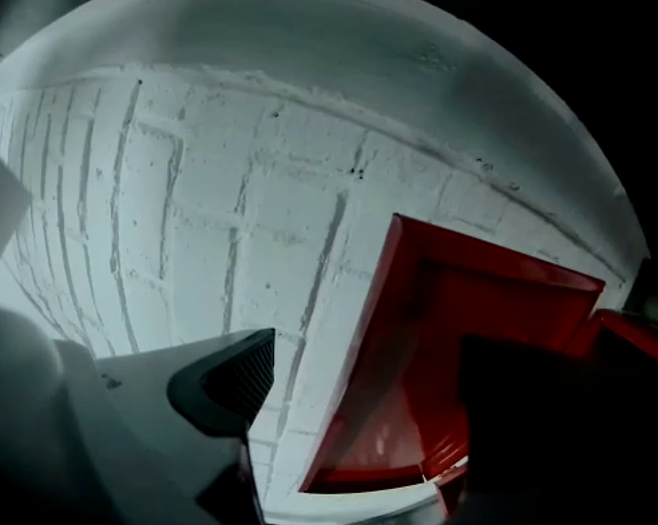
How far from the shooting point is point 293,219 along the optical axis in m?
0.122

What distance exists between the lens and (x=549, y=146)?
0.253 ft

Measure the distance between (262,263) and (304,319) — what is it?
49 mm

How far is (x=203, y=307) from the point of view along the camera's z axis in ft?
0.505

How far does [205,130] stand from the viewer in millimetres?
107

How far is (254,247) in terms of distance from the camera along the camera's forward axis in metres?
0.131

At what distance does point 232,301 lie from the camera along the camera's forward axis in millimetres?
148

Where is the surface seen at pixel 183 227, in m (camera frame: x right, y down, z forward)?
(-0.101, -0.022, 0.129)

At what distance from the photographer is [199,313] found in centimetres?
15.6

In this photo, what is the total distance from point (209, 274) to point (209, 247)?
2.0 centimetres

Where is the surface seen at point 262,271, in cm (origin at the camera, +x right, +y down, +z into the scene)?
(-4.4, 0.7, 13.7)

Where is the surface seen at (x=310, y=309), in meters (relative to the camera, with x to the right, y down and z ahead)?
(-0.013, 0.033, 0.143)

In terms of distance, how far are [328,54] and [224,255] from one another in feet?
0.459

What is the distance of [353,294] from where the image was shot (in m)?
0.137

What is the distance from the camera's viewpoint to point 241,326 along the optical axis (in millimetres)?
160

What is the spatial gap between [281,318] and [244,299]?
0.099 feet
